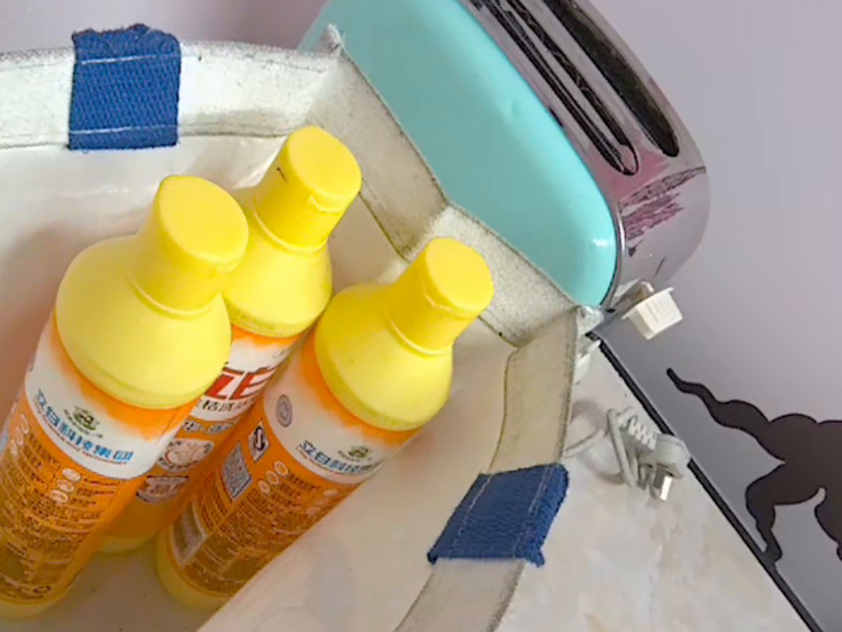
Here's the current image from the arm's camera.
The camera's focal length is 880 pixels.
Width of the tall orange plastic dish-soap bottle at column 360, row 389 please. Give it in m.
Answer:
0.050
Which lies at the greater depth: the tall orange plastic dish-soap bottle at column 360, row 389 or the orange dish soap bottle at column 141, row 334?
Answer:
tall orange plastic dish-soap bottle
